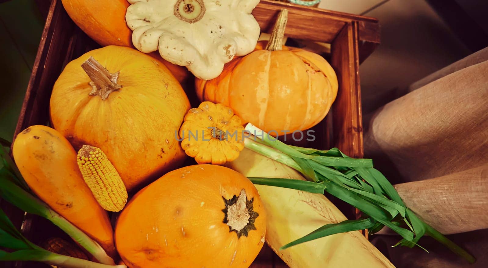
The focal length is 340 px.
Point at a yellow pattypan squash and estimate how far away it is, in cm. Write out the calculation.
Location: (212, 133)
Edges: (184, 119), (241, 150)
Size in the image = sqrt((241 - 184)^2 + (150 - 119)^2) = 65 px
True size ≈ 11.0 cm
Distance = focal length * true size / size in the image = 340 * 11.0 / 65 = 57.5 cm
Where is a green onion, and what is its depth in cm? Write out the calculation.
Location: (346, 189)
Edges: (246, 138), (475, 259)
Size in the image = sqrt((475 - 246)^2 + (259 - 138)^2) = 259 px
True size ≈ 42.3 cm
Distance = focal length * true size / size in the image = 340 * 42.3 / 259 = 55.5 cm
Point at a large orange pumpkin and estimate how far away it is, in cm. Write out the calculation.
Location: (122, 111)
Edges: (69, 63), (180, 163)
Size in the image = sqrt((180 - 69)^2 + (163 - 63)^2) = 149 px
True size ≈ 22.3 cm
Distance = focal length * true size / size in the image = 340 * 22.3 / 149 = 50.9 cm
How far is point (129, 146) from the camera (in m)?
0.499
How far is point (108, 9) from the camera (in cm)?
55.8
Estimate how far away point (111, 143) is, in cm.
49.1
